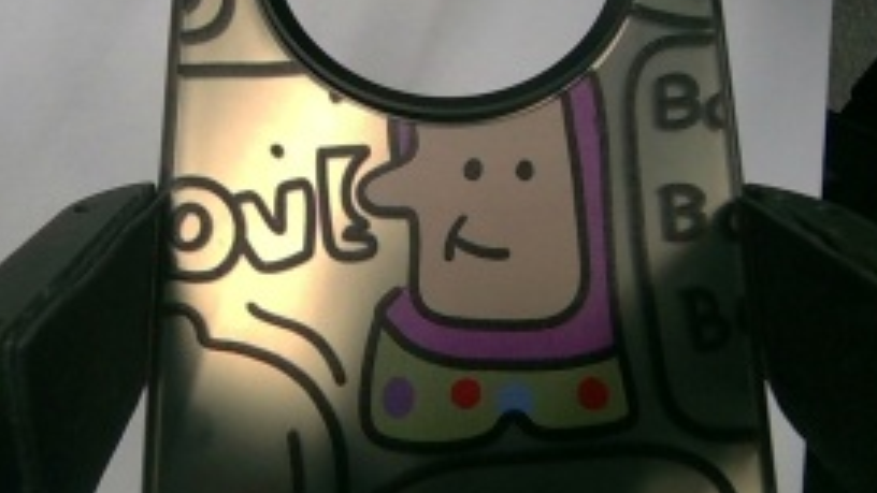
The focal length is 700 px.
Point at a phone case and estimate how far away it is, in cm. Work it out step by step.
Position in the image: (459, 388)
Opposite edges: (162, 180), (736, 180)
Span in the image = 736 - 162 = 574 px
Actual span ≈ 7.2 cm
Distance from the camera = focal length * actual span / span in the image = 700 * 7.2 / 574 = 8.8 cm
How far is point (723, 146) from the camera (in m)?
0.088
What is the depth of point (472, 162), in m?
0.087
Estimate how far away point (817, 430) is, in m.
0.073
